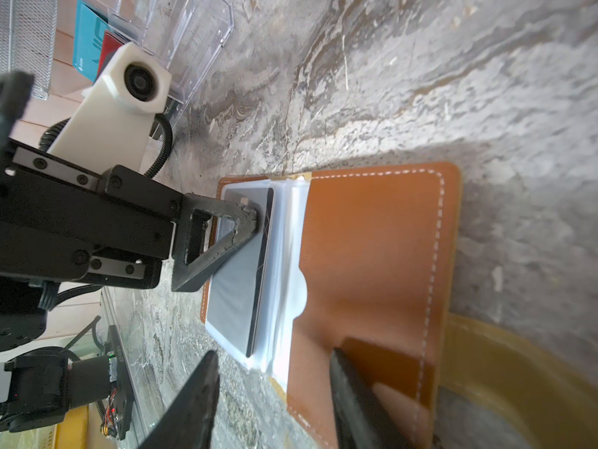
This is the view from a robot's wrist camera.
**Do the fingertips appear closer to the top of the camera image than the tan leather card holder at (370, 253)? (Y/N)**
N

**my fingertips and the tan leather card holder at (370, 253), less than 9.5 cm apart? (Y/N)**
Y

